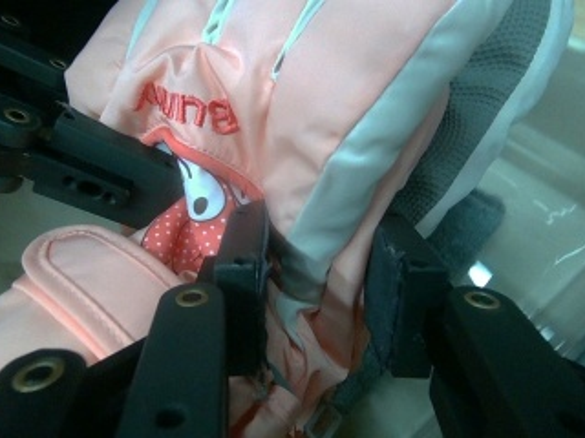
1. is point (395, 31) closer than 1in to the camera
no
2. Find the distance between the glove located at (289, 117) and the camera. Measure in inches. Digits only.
3.1
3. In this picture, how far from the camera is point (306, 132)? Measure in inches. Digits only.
3.0
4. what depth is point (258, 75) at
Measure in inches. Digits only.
3.3
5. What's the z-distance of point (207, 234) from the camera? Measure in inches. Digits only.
3.7
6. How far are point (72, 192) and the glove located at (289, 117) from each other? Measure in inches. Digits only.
2.3
